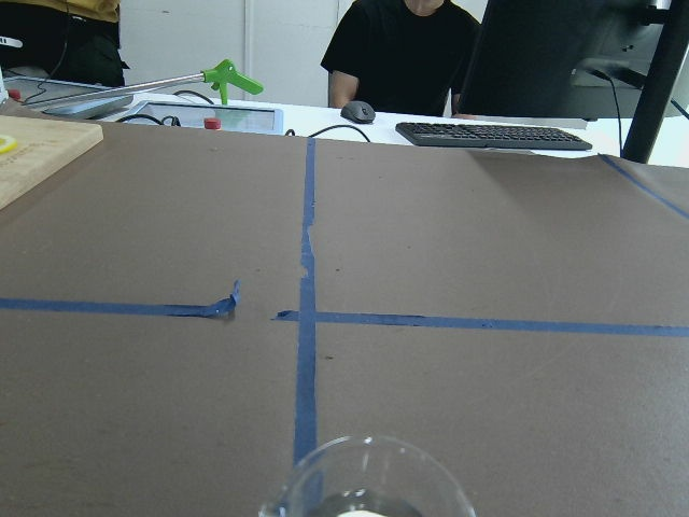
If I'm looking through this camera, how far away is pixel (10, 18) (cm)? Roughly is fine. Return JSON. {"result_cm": 144}
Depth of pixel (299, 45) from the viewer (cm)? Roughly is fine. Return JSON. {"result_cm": 236}
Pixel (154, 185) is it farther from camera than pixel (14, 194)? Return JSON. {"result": true}
